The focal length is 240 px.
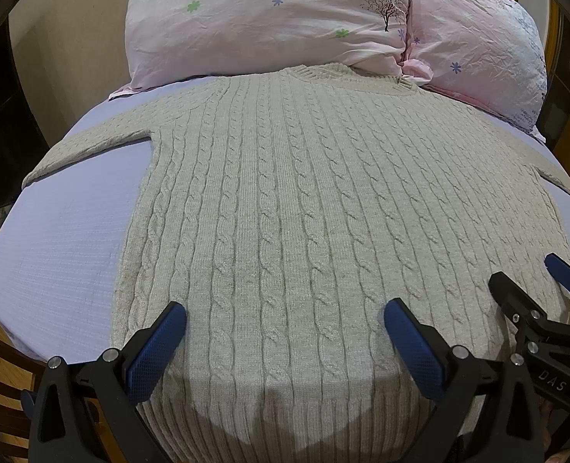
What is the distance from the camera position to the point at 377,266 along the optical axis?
0.13 m

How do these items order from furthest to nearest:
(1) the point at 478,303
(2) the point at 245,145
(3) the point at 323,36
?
(3) the point at 323,36
(2) the point at 245,145
(1) the point at 478,303

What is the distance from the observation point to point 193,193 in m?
0.17

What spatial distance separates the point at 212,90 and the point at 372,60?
323mm

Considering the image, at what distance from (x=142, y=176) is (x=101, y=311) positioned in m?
0.13

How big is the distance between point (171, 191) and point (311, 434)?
0.18 meters

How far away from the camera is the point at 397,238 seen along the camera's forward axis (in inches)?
5.70

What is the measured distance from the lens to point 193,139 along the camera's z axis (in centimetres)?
21.5

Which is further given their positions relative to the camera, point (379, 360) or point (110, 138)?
point (110, 138)

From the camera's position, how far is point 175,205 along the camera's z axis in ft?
0.53

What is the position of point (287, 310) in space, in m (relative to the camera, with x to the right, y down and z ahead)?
(0.001, 0.041, 0.119)

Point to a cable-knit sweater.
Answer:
[306,201]

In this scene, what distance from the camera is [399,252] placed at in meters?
0.14

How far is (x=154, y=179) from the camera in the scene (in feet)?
0.58

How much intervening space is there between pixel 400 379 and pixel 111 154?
0.35 metres

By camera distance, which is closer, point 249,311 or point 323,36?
point 249,311

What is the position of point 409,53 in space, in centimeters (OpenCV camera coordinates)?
(27.2, -39.7, 36.1)

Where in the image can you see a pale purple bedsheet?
[63,232]

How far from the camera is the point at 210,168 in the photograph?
18.6cm
